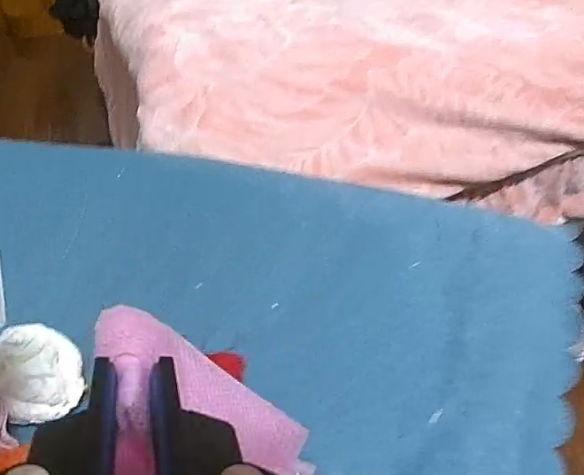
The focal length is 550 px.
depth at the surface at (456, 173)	61.6 centimeters.
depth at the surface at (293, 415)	27.8 centimeters.
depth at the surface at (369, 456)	25.9 centimeters.
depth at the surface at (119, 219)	41.6 centimeters.
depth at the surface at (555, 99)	67.5 centimeters.
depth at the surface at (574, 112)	68.4 centimeters.
